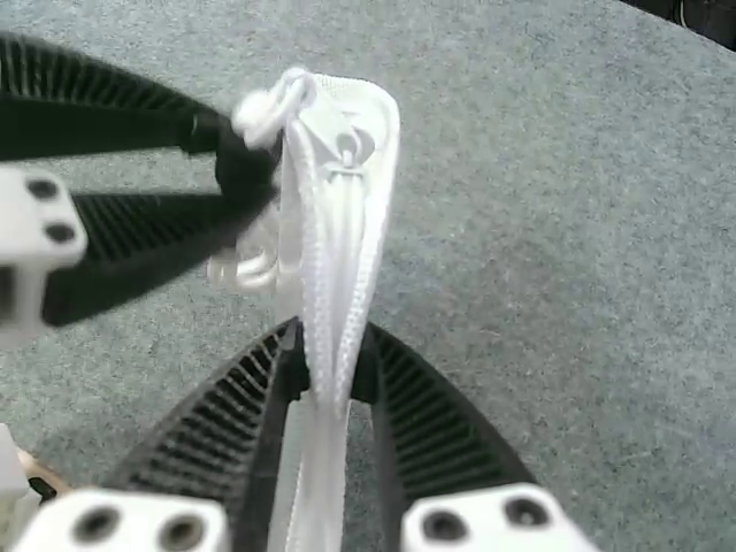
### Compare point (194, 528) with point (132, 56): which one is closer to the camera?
point (194, 528)

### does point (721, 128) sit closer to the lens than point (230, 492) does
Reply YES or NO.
NO

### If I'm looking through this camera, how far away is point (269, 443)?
9.7cm

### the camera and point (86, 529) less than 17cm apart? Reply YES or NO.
YES

